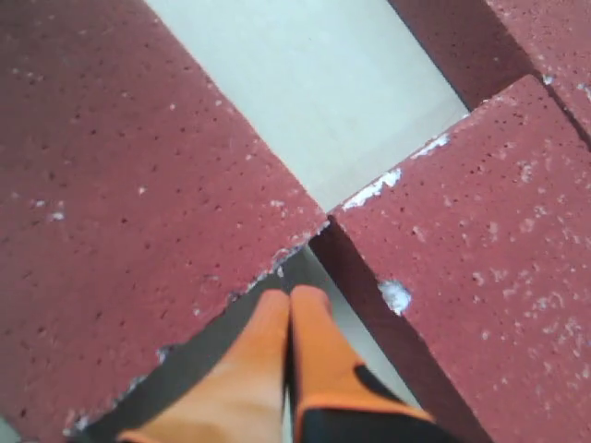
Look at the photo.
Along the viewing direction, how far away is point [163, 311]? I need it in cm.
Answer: 15.1 cm
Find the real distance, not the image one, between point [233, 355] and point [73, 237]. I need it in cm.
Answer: 9.3 cm
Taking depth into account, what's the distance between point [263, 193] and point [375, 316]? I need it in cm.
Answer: 7.6 cm
